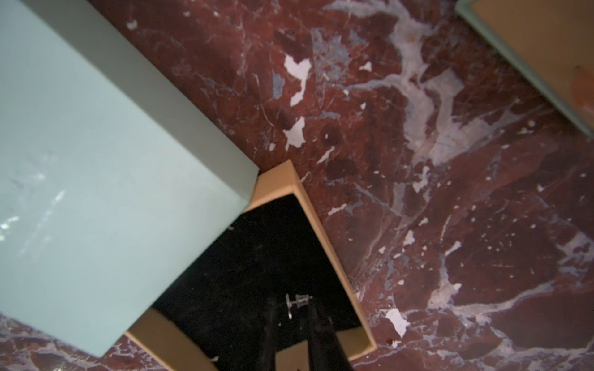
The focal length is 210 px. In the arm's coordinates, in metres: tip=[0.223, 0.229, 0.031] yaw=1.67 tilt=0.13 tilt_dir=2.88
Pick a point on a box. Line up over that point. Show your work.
Box: at (153, 333)
Spot straight below the gripper: (291, 298)
Gap right in the picture ≈ -0.062 m
Gap up in the picture ≈ -0.010 m
Picture right, in the arm's axes = (cos(yaw), sin(yaw)) = (cos(1.67), sin(1.67)) = (-0.099, 0.995)
Picture up, in the arm's axes = (-sin(yaw), cos(yaw)) = (-0.995, -0.099)
Move = gap right × picture right + gap up × picture up = -0.062 × (-0.099, 0.995) + (-0.010) × (-0.995, -0.099) = (0.016, -0.061) m
Target = tip + move = (0.223, 0.229) + (0.016, -0.061) = (0.239, 0.168) m
Distance to move = √(0.016² + (-0.061)²) = 0.063 m
Lined up before the move (within 0.02 m)? 0.063 ≥ 0.02, so no
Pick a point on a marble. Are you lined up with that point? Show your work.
Marble: at (444, 166)
Spot straight below the gripper: (291, 298)
Gap right in the picture ≈ 0.075 m
Gap up in the picture ≈ 0.054 m
Picture right, in the arm's axes = (cos(yaw), sin(yaw)) = (cos(1.67), sin(1.67)) = (-0.099, 0.995)
Picture up, in the arm's axes = (-sin(yaw), cos(yaw)) = (-0.995, -0.099)
Move = gap right × picture right + gap up × picture up = 0.075 × (-0.099, 0.995) + 0.054 × (-0.995, -0.099) = (-0.061, 0.069) m
Target = tip + move = (0.223, 0.229) + (-0.061, 0.069) = (0.162, 0.298) m
Distance to move = √((-0.061)² + 0.069²) = 0.092 m
Lined up (within 0.02 m)? 0.092 ≥ 0.02, so no
